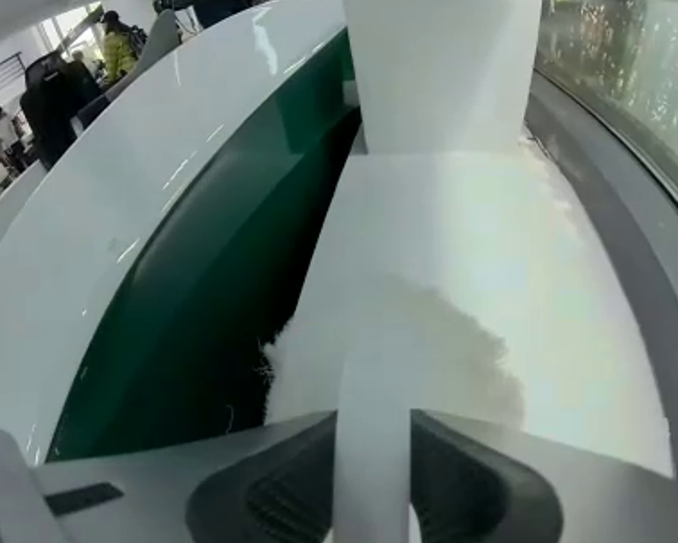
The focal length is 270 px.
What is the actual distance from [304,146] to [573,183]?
32.6 cm

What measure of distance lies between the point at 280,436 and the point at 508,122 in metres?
0.360

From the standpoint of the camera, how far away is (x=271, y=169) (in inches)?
11.08

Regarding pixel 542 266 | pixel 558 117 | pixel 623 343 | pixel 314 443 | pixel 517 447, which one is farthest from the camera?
pixel 558 117

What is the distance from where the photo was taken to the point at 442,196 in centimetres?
26.4

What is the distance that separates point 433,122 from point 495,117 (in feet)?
0.246

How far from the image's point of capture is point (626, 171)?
0.542ft

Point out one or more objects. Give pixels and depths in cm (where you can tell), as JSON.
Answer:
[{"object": "fluffy white brush", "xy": [411, 337]}, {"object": "glossy bathtub", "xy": [573, 282], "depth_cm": 16.9}]

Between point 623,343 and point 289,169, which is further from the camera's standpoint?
point 289,169

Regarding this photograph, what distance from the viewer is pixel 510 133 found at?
10.41 inches

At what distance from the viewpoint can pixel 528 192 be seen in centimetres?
23.8

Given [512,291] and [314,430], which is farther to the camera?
[512,291]

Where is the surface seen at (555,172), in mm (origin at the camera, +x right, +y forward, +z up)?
(250, 247, 119)

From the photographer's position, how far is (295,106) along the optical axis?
291 mm

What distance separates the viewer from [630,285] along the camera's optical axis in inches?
5.52

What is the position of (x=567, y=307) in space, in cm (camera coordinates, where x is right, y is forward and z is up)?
(17.0, 15.9, -2.8)

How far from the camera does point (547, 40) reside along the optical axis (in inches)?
13.04

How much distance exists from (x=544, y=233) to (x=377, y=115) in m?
0.231
